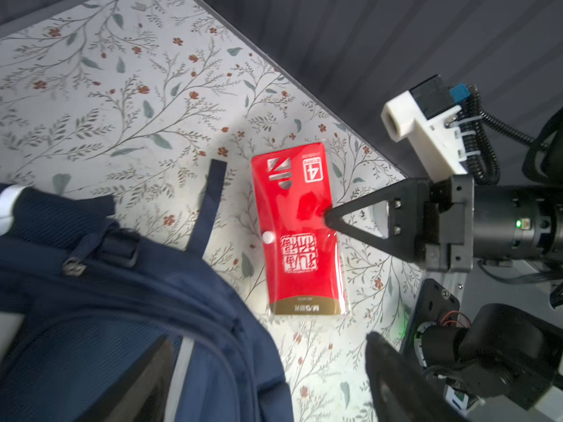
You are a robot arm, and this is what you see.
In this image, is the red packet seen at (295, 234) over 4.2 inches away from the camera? yes
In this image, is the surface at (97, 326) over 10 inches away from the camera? no
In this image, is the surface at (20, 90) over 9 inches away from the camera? yes
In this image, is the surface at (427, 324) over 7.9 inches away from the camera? yes
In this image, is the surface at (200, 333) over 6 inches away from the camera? yes
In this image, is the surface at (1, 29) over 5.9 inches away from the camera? yes
